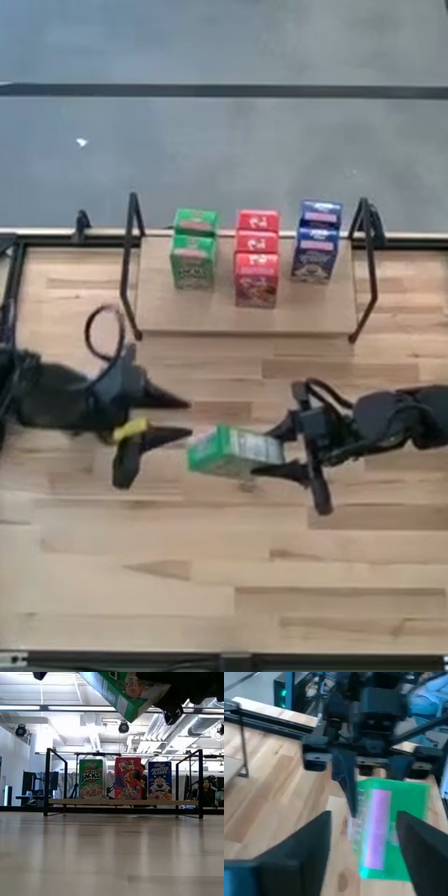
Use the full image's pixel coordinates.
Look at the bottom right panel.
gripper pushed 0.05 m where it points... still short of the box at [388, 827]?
no
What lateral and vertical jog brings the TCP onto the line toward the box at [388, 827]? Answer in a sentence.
Go 0.017 m to the right and 0.020 m down.
